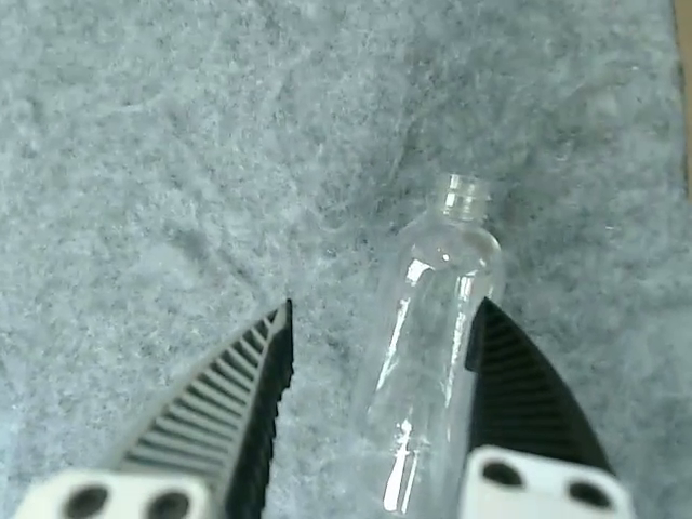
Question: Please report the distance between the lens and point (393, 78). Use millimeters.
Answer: 177 millimeters.

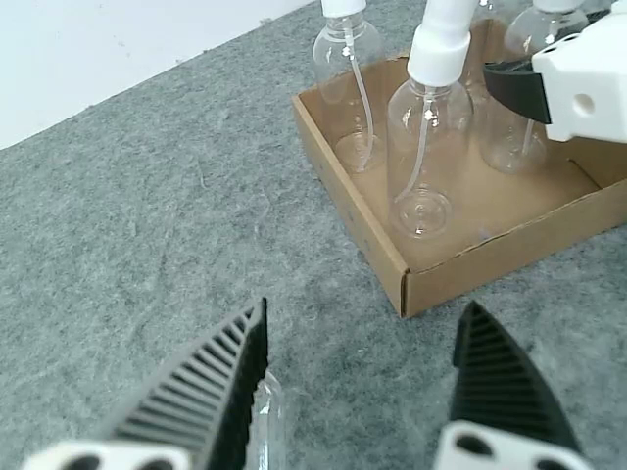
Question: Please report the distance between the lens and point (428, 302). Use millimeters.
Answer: 253 millimeters.

